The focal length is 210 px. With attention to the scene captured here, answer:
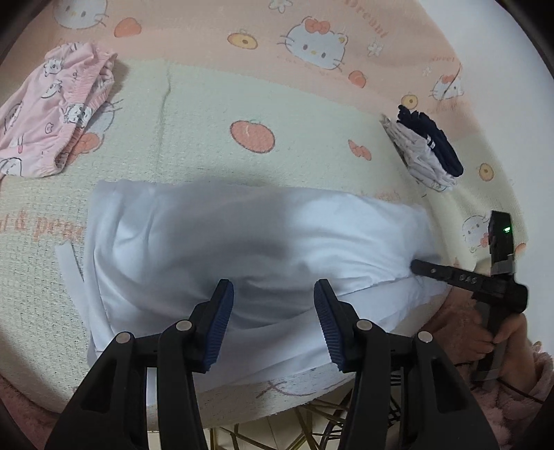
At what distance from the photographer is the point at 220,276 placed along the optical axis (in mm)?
137

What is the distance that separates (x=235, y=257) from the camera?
14.4 centimetres

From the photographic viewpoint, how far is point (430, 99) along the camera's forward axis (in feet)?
1.610

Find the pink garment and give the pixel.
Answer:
(52, 114)

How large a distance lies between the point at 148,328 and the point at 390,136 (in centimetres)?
53.5

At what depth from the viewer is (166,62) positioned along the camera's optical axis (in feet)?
0.720

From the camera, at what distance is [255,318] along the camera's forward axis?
0.144m

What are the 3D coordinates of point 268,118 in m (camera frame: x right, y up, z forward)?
(-0.007, 0.145, 0.248)

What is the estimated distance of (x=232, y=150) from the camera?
0.209m

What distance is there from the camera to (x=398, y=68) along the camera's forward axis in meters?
0.429

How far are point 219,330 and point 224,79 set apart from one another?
0.316 m

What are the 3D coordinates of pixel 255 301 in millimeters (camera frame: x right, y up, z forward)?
(-14, -50, 146)

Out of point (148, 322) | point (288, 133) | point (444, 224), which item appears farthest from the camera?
point (444, 224)

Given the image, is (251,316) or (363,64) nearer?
(251,316)

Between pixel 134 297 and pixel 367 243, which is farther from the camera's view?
pixel 367 243

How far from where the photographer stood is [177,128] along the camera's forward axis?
190 mm

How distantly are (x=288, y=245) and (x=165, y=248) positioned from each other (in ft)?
0.292

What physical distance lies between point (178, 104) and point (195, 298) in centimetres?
21.5
